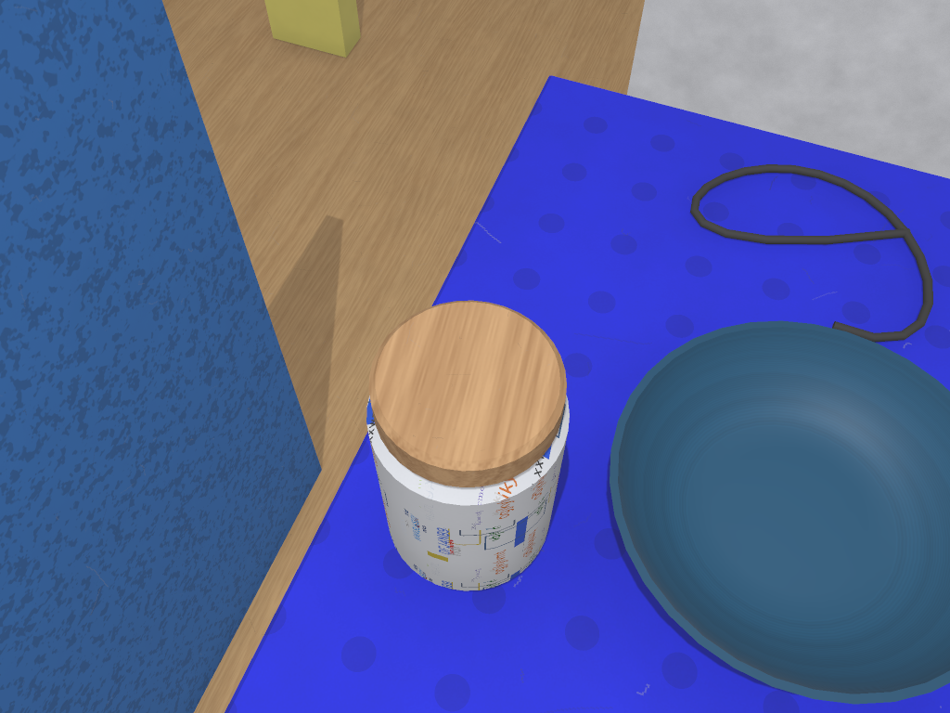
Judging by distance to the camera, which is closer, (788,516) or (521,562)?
(521,562)

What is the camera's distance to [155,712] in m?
0.892

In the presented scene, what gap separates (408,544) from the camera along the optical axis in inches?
11.78

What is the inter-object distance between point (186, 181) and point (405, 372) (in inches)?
18.20

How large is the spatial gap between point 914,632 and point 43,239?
49.6 cm

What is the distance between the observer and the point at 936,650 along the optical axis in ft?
0.960

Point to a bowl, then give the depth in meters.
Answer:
(794, 508), 0.337 meters

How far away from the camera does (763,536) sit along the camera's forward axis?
331 millimetres

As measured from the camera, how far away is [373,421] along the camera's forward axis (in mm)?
263

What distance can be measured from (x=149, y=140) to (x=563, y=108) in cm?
29.7

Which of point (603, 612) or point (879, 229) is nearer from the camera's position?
point (603, 612)

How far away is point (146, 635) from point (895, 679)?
2.336 feet

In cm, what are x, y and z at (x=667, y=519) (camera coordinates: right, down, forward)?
(7.3, 6.2, 33.1)

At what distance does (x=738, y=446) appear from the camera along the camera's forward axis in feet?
1.154

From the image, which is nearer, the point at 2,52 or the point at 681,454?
the point at 681,454

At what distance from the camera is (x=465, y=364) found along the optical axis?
0.253m

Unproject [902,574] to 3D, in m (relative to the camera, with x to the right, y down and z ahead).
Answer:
(0.158, 0.080, 0.322)

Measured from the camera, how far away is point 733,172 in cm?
43.3
